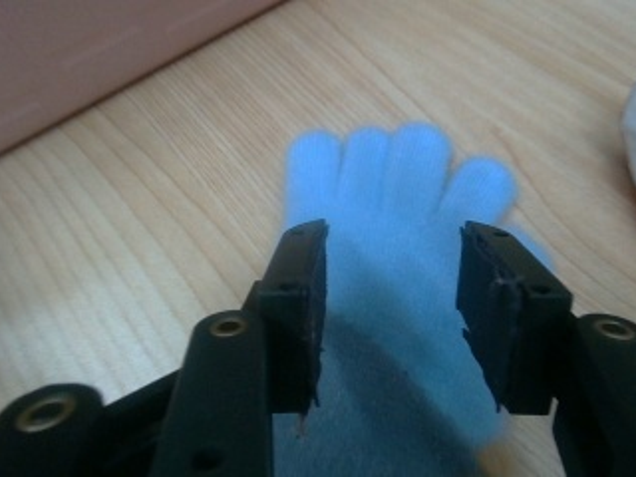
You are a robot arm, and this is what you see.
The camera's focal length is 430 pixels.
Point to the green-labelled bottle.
I'd need a view that shows the green-labelled bottle, and this one doesn't.
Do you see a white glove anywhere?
No.
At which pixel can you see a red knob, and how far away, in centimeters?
I can't see the red knob here.
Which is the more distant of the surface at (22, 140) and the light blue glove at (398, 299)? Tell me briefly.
The surface at (22, 140), by depth.
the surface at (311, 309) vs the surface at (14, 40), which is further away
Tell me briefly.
My answer is the surface at (14, 40).
